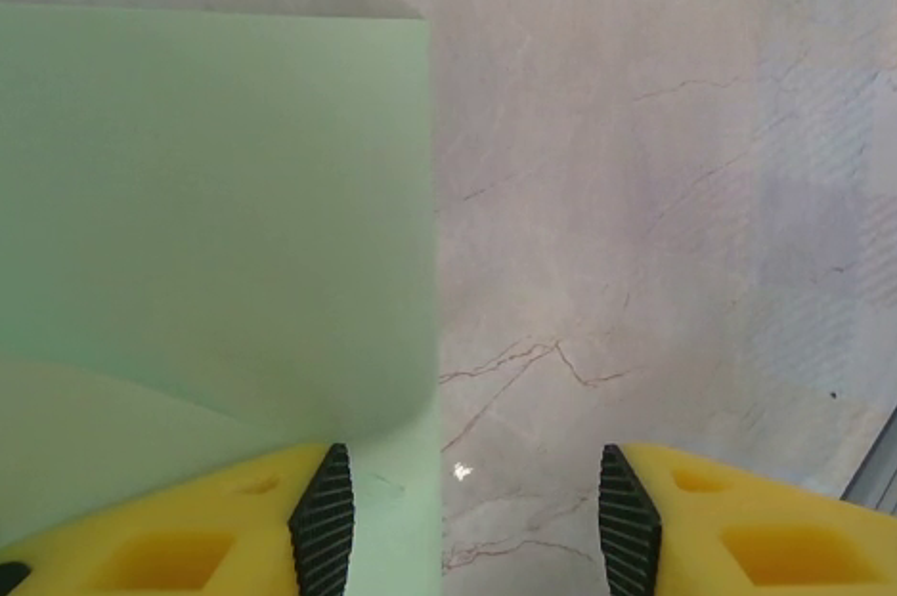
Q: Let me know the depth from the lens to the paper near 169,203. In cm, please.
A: around 7.6 centimeters
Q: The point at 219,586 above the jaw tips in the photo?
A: no
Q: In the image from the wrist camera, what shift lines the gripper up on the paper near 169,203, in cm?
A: left by 3.1 centimeters, then up by 3.9 centimeters
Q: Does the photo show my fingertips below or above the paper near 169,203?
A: below
